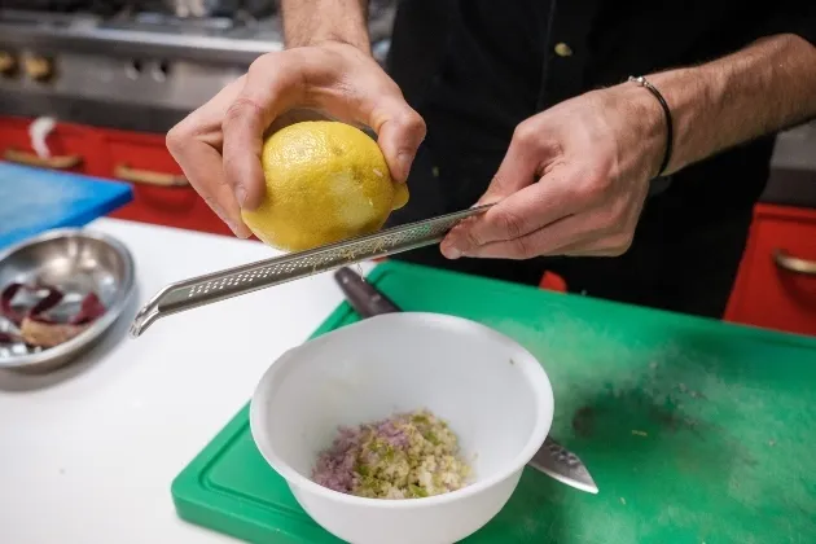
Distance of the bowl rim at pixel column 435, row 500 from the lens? 59.4 cm.
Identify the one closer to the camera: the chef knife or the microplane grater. The microplane grater.
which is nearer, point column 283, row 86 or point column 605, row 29 Point column 283, row 86.
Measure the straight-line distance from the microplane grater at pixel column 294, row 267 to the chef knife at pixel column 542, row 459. 21.3 cm.
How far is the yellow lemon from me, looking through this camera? 63.4 cm.
